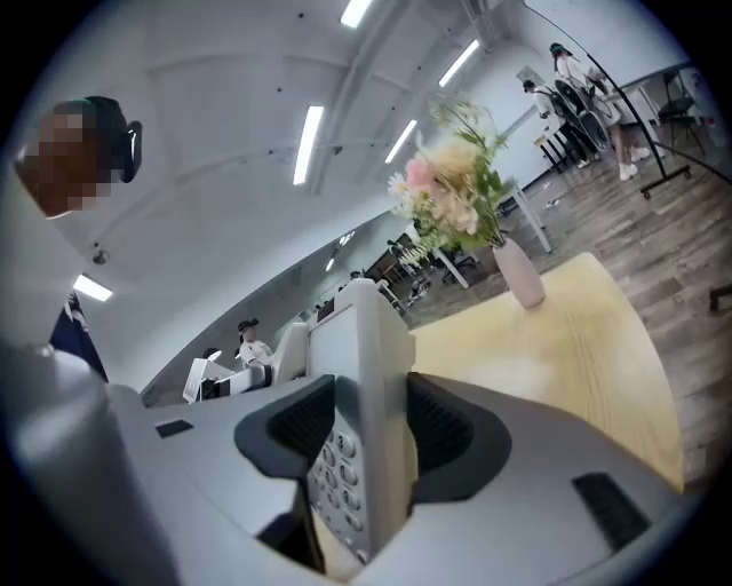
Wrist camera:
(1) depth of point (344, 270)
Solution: 6009 millimeters, roughly.
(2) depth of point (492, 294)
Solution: 1619 millimeters, roughly.
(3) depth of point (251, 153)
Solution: 2002 millimeters, roughly.
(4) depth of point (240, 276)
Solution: 2609 millimeters, roughly.
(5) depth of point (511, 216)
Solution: 2748 millimeters, roughly.
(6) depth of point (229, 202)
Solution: 2433 millimeters, roughly.
